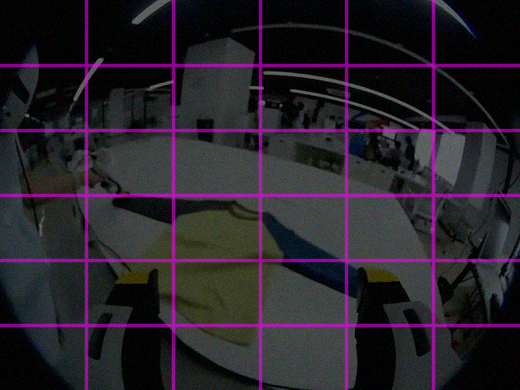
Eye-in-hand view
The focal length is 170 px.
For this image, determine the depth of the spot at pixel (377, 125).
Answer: Close to 517.6 cm.
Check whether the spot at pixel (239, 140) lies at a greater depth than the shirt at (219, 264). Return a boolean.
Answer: True
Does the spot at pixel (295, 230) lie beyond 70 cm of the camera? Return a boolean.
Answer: False
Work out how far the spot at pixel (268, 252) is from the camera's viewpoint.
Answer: It's 37.9 cm away.
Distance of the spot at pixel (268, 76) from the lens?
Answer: About 529.3 cm.
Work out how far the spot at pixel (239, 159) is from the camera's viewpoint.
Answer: Its depth is about 111.1 cm.
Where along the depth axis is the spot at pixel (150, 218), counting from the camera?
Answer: The camera is 44.9 cm from the spot at pixel (150, 218).
